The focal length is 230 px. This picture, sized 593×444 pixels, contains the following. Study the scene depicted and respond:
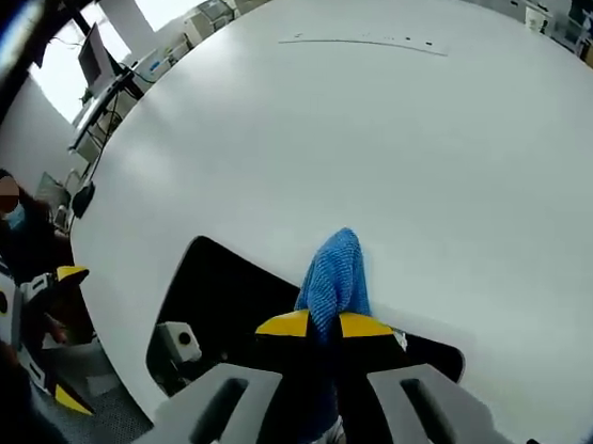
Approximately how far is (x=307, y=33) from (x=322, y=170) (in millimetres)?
352

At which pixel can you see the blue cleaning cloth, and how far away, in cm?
(333, 273), 10.6 cm

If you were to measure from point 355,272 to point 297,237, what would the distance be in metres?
0.060

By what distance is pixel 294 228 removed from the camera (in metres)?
0.166

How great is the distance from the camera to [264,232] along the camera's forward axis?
0.172 m

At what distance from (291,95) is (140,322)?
1.006ft

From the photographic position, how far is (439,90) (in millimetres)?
180

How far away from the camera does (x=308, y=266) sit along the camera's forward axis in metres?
0.150

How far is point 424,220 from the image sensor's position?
13.8 centimetres

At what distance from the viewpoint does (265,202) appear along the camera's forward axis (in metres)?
0.183

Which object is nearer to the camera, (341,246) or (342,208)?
(341,246)

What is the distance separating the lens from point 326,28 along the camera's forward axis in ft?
1.034

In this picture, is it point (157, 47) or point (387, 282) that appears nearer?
point (387, 282)

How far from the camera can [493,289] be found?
10.3cm

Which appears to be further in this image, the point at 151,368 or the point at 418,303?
the point at 151,368

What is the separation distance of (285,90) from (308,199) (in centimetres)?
16.4

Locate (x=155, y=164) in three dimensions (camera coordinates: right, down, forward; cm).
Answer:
(-20.5, -7.9, 27.1)

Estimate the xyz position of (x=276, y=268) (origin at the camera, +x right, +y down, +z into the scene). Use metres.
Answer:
(-0.014, 0.033, 0.156)
